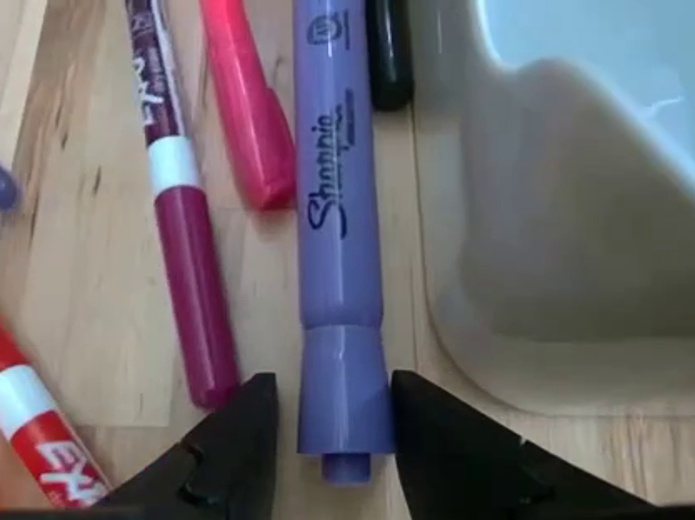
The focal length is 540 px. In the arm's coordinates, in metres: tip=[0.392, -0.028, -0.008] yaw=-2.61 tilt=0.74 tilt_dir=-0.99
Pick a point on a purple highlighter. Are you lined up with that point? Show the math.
Purple highlighter: at (340, 250)
Going straight down, the gripper lands at: (342, 393)
Offset right in the picture ~ 0.000 m
Offset up in the picture ~ 0.024 m
Picture right, in the arm's axes = (cos(yaw), sin(yaw)) = (cos(-2.61), sin(-2.61)) = (-0.862, -0.507)
Picture up, in the arm's axes = (-sin(yaw), cos(yaw)) = (0.507, -0.862)
Move = offset right * picture right + offset up * picture up = 0.000 * (-0.862, -0.507) + 0.024 * (0.507, -0.862) = (0.012, -0.021) m
Goal = tip + move = (0.392, -0.028) + (0.012, -0.021) = (0.404, -0.049) m
Length of the move = sqrt(0.012**2 + (-0.021)**2) = 0.024 m
Lined up (within 0.02 m)? 0.024 >= 0.02, so no
